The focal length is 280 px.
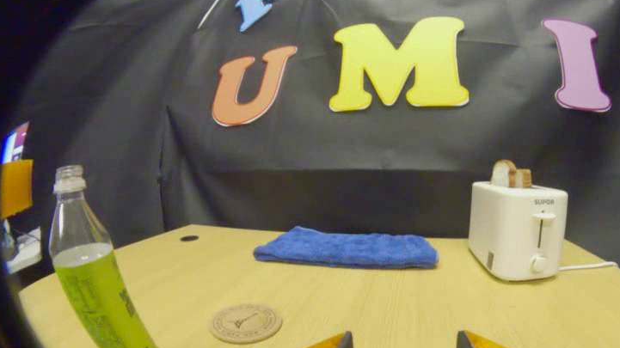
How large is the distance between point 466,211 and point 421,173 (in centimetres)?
14.3

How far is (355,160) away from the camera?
0.640 m

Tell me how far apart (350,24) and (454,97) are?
403 millimetres

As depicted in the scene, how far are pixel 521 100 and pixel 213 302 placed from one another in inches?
28.32

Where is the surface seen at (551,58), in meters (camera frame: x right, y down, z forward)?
(0.506, -0.349, 0.398)

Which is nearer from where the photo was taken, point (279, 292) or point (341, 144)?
point (279, 292)

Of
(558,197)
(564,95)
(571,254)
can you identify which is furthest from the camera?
(564,95)

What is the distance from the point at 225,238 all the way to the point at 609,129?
100.9 cm

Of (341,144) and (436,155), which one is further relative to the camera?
(341,144)

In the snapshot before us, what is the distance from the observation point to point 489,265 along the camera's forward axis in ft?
1.121

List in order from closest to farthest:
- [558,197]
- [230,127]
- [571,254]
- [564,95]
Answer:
[558,197]
[571,254]
[564,95]
[230,127]

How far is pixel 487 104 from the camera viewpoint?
498mm

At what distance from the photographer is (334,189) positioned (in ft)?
2.172

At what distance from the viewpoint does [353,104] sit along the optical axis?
65.7 centimetres

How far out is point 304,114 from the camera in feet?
2.353

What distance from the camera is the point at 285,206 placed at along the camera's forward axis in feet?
2.386

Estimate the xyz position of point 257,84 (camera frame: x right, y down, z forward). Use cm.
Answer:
(-18.5, -31.5, 81.6)

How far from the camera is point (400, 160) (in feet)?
1.938

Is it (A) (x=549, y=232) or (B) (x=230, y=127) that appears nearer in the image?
(A) (x=549, y=232)

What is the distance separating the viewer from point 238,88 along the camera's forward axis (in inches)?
33.52

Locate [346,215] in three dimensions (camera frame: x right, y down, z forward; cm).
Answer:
(8.8, 11.3, 65.0)

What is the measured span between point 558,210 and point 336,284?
36.5cm

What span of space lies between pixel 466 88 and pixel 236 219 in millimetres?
737
